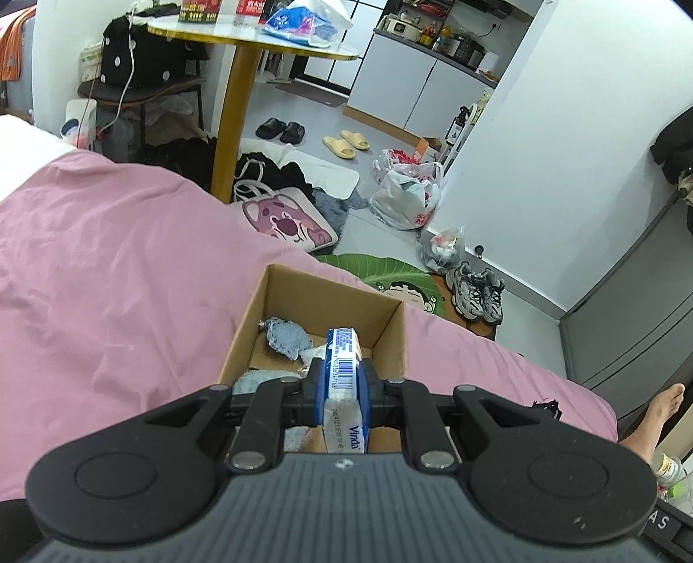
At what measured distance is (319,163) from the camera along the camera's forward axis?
155.4cm

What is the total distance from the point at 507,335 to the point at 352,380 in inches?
52.03

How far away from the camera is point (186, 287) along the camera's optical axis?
373 millimetres

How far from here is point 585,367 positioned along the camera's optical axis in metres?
1.129

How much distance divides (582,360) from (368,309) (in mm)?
1393

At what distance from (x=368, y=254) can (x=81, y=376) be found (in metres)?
1.092

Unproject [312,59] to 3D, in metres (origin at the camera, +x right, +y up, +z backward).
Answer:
(-0.275, 2.102, -2.391)

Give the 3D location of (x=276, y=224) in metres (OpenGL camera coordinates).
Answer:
(-0.218, 0.211, -1.021)

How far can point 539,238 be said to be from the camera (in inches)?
49.04

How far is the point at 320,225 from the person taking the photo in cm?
114.2

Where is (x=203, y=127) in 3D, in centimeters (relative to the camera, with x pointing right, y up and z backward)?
(-65.1, 75.9, -127.0)

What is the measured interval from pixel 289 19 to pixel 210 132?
99.1cm

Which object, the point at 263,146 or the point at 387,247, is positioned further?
the point at 263,146

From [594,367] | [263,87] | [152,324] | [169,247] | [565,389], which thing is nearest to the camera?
[152,324]

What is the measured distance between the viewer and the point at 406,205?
1.312 m

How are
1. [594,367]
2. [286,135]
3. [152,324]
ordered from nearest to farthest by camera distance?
[152,324] < [594,367] < [286,135]

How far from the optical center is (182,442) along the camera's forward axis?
0.061m

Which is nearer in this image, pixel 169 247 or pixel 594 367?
pixel 169 247

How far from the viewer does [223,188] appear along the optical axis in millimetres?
972

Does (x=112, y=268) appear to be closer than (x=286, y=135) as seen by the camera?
Yes

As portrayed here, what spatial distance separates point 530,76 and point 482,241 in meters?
0.764

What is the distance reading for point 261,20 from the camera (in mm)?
522

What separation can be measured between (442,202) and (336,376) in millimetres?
1333
